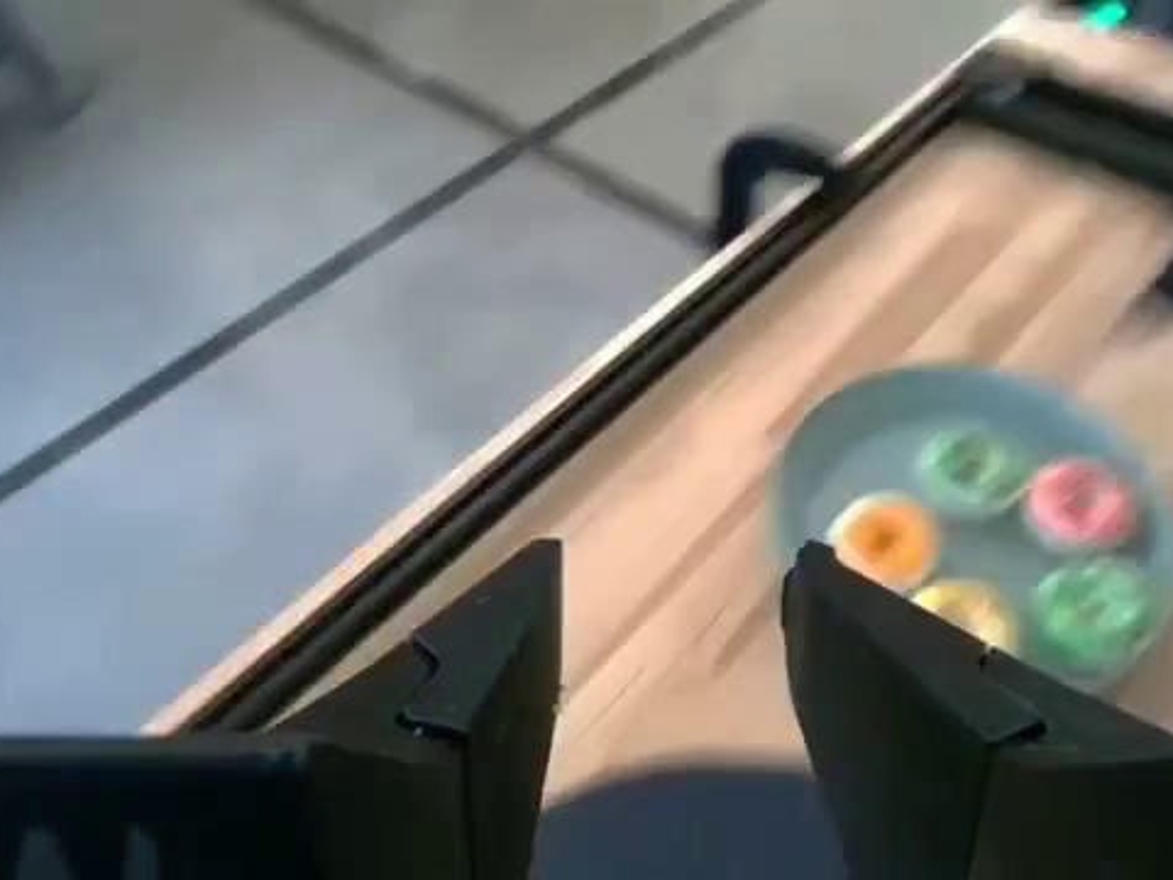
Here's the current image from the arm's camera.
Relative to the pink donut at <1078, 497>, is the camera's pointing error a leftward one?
yes
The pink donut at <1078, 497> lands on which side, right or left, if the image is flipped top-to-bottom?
right
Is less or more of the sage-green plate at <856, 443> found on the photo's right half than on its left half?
more
